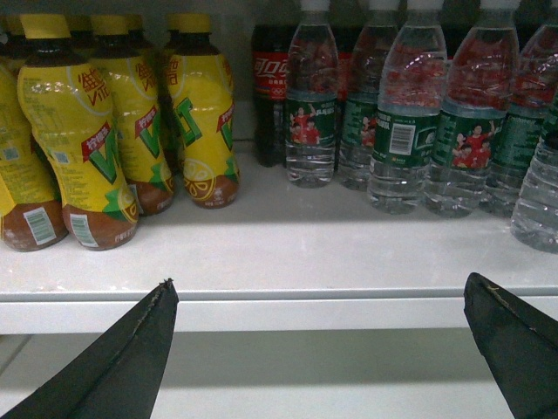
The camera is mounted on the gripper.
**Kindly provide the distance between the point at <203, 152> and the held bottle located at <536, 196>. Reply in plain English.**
Going straight from the point at <203, 152> to the held bottle located at <536, 196> covers 0.335 m.

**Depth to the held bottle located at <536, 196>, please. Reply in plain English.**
The range from the camera to the held bottle located at <536, 196> is 0.331 m.

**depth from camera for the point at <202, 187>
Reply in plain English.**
In camera coordinates, the point at <202, 187> has a depth of 0.396 m.

